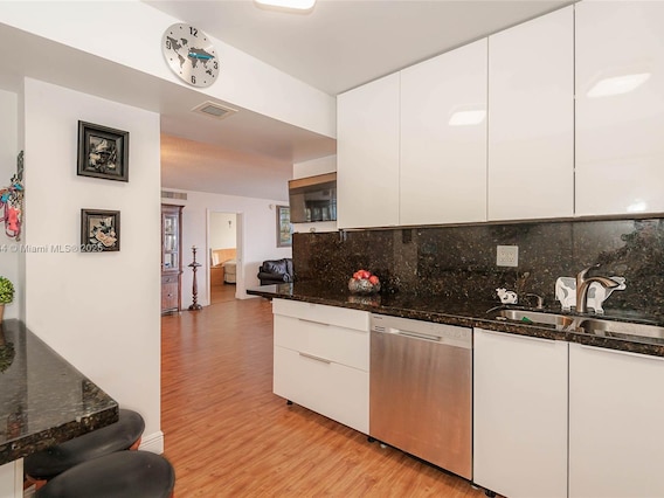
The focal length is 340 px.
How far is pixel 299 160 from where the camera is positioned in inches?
131

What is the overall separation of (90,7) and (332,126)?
1.63 meters

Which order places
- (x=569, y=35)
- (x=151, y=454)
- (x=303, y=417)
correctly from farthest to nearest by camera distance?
1. (x=303, y=417)
2. (x=569, y=35)
3. (x=151, y=454)

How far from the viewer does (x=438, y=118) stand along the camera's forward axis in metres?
2.07

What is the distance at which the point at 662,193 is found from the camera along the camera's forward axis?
145 cm

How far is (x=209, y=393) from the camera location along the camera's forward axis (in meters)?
2.87

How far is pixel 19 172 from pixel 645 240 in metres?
3.24

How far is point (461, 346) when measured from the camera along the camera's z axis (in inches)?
67.5

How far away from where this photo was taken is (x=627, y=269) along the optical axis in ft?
5.80

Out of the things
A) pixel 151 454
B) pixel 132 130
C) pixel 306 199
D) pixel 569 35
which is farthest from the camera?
pixel 306 199

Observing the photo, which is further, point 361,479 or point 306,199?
point 306,199

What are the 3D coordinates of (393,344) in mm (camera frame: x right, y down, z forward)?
(355, 552, 1954)

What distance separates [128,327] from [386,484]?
1.69m

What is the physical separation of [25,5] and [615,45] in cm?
249

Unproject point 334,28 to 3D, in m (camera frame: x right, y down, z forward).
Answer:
(0.02, -1.21, 1.84)

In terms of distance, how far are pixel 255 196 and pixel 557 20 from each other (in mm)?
6863

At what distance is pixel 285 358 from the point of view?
2.60 meters

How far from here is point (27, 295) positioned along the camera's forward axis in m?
1.61

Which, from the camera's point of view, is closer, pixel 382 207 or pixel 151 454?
pixel 151 454

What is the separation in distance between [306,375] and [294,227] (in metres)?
1.47

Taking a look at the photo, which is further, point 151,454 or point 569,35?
point 569,35

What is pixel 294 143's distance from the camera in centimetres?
276

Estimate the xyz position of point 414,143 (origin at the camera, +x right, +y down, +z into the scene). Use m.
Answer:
(0.53, -0.68, 2.18)
